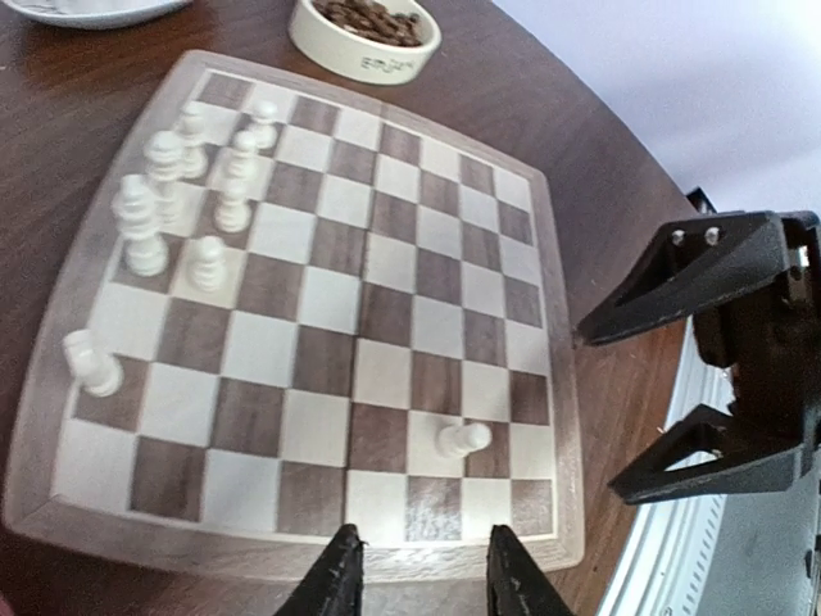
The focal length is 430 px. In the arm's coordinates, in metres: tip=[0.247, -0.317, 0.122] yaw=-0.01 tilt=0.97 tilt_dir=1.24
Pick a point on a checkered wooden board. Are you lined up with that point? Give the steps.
Checkered wooden board: at (284, 403)
Where the gripper would land if it went straight down: (338, 533)
Error right in the image: about -0.028 m
Error up in the image: about 0.053 m
Image right, in the arm's axes = (cos(yaw), sin(yaw)) = (cos(-0.01), sin(-0.01)) = (1.000, -0.010)
Image up, in the arm's axes = (-sin(yaw), cos(yaw)) = (0.010, 1.000)
Move = error right * image right + error up * image up = -0.028 * (1.000, -0.010) + 0.053 * (0.010, 1.000) = (-0.027, 0.053) m
Target = tip + move = (0.247, -0.317) + (-0.027, 0.053) = (0.220, -0.264) m
Distance to move = sqrt((-0.027)^2 + 0.053^2) = 0.059 m
Lined up (within 0.02 m)? 0.059 >= 0.02, so no
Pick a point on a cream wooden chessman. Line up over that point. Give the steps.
Cream wooden chessman: at (135, 202)
Where the gripper would land if it went straight down: (338, 533)
Error right in the image: about -0.099 m
Error up in the image: about 0.098 m
Image right, in the arm's axes = (cos(yaw), sin(yaw)) = (cos(-0.01), sin(-0.01)) = (1.000, -0.010)
Image up, in the arm's axes = (-sin(yaw), cos(yaw)) = (0.010, 1.000)
Move = error right * image right + error up * image up = -0.099 * (1.000, -0.010) + 0.098 * (0.010, 1.000) = (-0.098, 0.099) m
Target = tip + move = (0.247, -0.317) + (-0.098, 0.099) = (0.149, -0.218) m
Distance to move = sqrt((-0.098)^2 + 0.099^2) = 0.139 m
Lined up before moving (within 0.02 m)? 0.139 >= 0.02, so no
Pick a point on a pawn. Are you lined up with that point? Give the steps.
Pawn: at (98, 371)
Where the gripper would land if it went straight down: (338, 533)
Error right in the image: about -0.100 m
Error up in the image: about 0.044 m
Image right, in the arm's axes = (cos(yaw), sin(yaw)) = (cos(-0.01), sin(-0.01)) = (1.000, -0.010)
Image up, in the arm's axes = (-sin(yaw), cos(yaw)) = (0.010, 1.000)
Move = error right * image right + error up * image up = -0.100 * (1.000, -0.010) + 0.044 * (0.010, 1.000) = (-0.100, 0.045) m
Target = tip + move = (0.247, -0.317) + (-0.100, 0.045) = (0.147, -0.272) m
Distance to move = sqrt((-0.100)^2 + 0.045^2) = 0.110 m
Lined up (within 0.02 m)? 0.110 >= 0.02, so no
